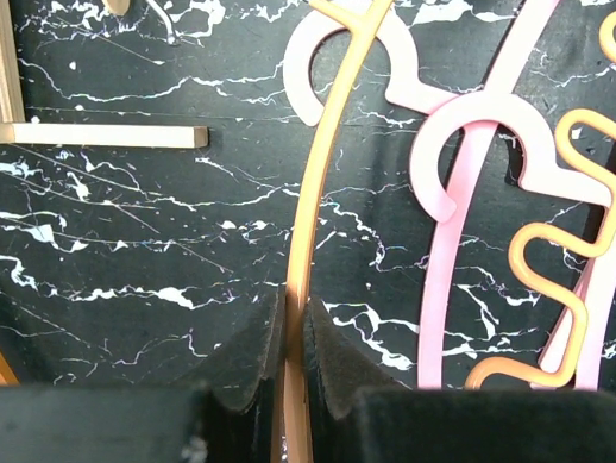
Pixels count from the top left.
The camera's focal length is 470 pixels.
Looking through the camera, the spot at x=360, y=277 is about 12.1 in away.
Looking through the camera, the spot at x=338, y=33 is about 10.9 in away.
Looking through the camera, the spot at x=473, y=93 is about 10.1 in away.
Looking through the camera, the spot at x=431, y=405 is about 1.3 in away.
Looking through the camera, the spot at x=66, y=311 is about 13.8 in away.
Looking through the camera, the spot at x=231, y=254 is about 12.6 in away.
